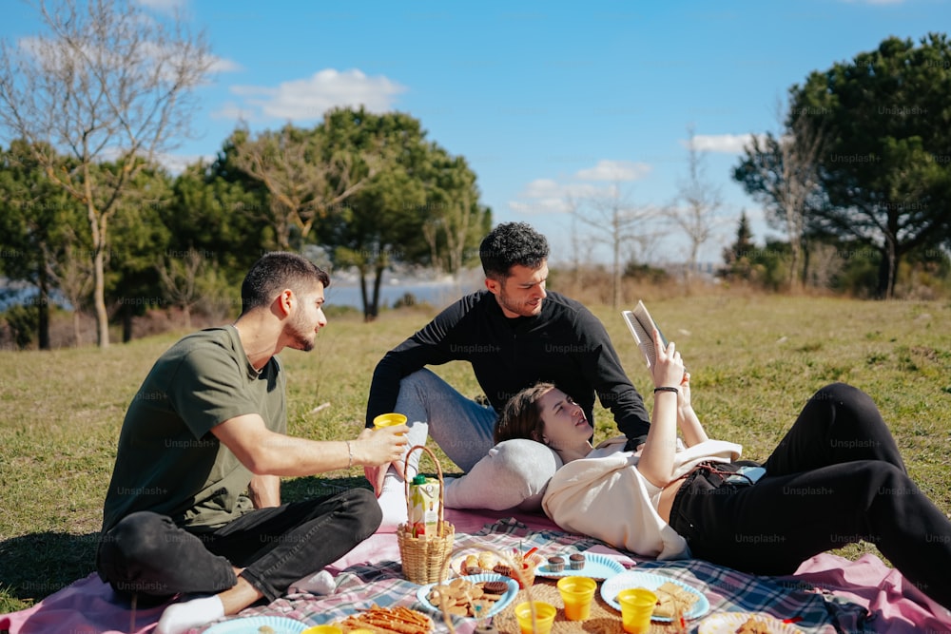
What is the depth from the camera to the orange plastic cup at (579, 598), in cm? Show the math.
Edges: (576, 576), (576, 621)
Physical span across the view ≈ 18.4 cm
Apparent span = 621 - 576 = 45 px
Focal length ≈ 710 px
Distance from the camera = focal length · physical span / apparent span = 710 · 18.4 / 45 = 290.3 cm
